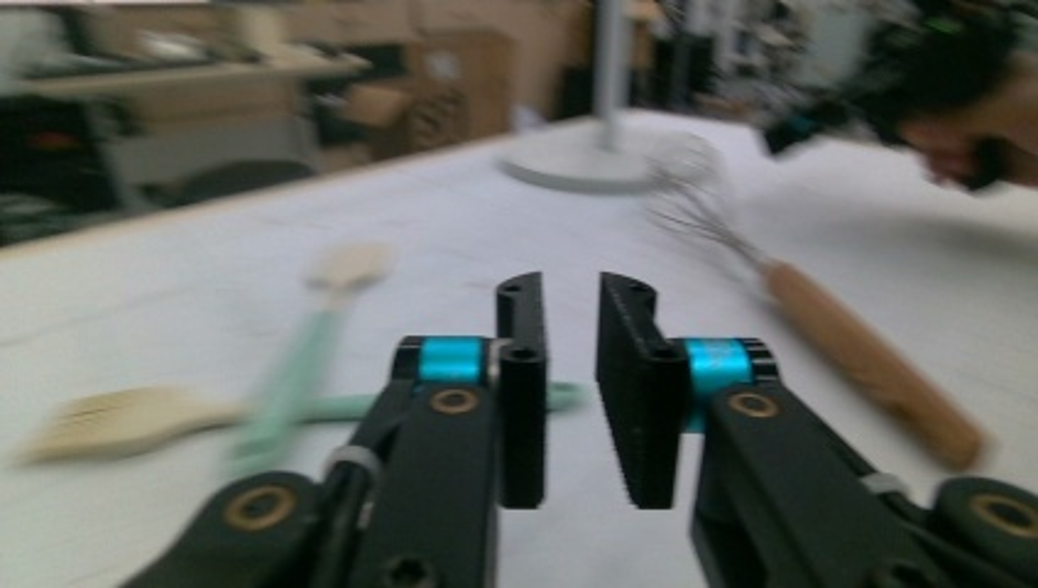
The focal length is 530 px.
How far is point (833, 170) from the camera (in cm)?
48.3
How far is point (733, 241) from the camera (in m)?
0.34
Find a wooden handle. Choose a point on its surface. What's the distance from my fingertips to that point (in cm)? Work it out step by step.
Where the fingertips would meet: pixel (564, 328), depth ≈ 11.4 cm
Wooden handle: pixel (833, 329), depth ≈ 22.5 cm
Ahead = object depth - fingertip depth = 22.5 - 11.4 = 11.1 cm
Right of the fingertips ≈ 12.4 cm
Down from the fingertips ≈ 0.8 cm
Distance = √(ahead² + right² + down²) = √(11.1² + 12.4² + 0.8²) = 16.7 cm
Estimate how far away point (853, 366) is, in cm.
21.4
